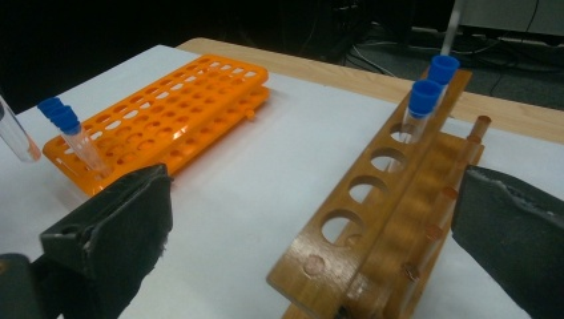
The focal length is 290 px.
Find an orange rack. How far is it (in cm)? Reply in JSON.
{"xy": [161, 125], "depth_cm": 30.6}
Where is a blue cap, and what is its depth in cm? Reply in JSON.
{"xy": [444, 64], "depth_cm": 18.5}
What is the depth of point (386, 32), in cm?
193.2
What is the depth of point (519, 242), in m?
0.066
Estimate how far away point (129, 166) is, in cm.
26.3
